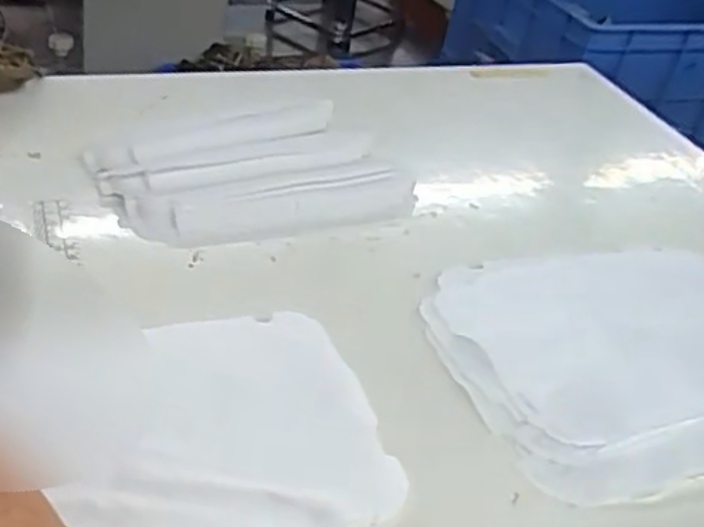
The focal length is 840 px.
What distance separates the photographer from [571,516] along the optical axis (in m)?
0.370

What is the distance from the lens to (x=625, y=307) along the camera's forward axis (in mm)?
475

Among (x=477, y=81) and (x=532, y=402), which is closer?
(x=532, y=402)

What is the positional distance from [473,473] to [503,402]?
0.047 meters

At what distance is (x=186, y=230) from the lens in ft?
1.561

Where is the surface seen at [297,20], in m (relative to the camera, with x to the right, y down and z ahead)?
(-0.187, -0.809, 2.813)

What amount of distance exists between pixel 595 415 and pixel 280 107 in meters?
0.309

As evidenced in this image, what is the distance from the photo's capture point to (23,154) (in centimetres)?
51.1

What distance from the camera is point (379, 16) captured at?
275.4cm

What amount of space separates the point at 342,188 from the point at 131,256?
0.142m

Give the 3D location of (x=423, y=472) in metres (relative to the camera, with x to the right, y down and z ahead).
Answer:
(0.030, 0.090, 0.369)

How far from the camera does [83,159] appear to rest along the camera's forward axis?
51.5cm

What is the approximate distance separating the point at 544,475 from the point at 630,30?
5.598ft

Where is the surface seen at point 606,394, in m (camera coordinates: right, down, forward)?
(0.120, 0.062, 0.418)

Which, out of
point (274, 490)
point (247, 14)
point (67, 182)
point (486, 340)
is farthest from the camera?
point (247, 14)

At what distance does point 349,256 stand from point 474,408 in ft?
0.410

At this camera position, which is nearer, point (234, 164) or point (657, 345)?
point (657, 345)

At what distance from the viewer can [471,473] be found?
376 mm

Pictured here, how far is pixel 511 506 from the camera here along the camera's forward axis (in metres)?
0.367

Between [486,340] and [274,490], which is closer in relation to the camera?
[274,490]

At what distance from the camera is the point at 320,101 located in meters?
0.637

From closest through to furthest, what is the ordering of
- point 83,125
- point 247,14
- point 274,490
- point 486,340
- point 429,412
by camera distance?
point 274,490
point 429,412
point 486,340
point 83,125
point 247,14

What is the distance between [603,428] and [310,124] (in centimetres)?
29.3
